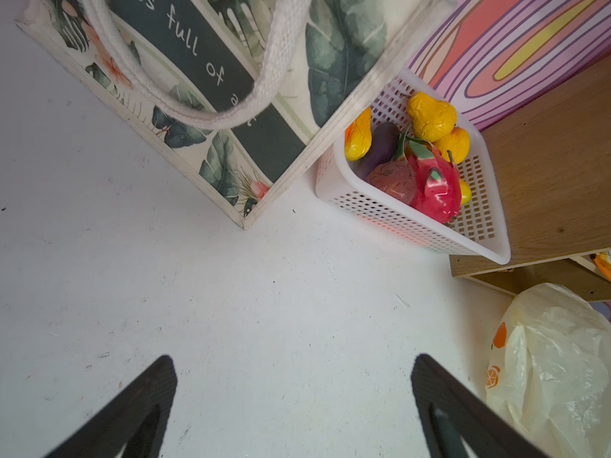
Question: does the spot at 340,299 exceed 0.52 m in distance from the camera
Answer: no

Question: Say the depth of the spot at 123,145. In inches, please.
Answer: roughly 10.3 in

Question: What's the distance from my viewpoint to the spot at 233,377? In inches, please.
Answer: roughly 10.0 in

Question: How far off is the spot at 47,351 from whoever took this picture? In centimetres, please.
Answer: roughly 19.0 cm

